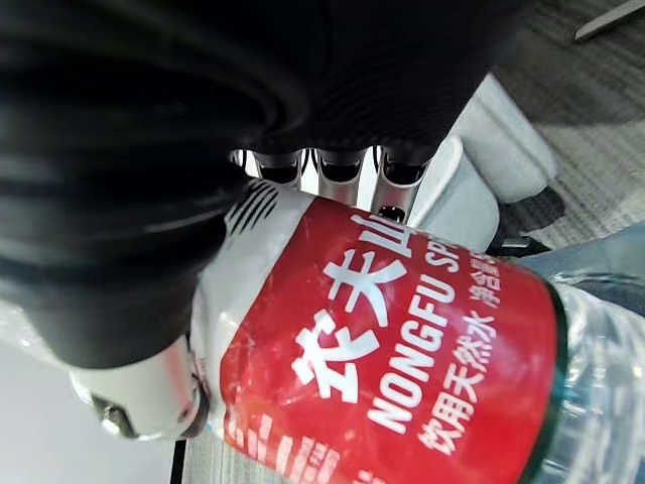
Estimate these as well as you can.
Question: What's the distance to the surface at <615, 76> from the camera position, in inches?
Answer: 17.5 inches

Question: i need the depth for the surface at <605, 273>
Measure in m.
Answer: 0.159 meters

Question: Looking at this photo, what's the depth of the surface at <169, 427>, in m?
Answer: 0.074 meters

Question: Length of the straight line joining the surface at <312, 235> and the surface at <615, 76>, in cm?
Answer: 63.6 centimeters

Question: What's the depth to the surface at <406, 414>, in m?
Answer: 0.069 meters

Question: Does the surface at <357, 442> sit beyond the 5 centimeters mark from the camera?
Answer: yes

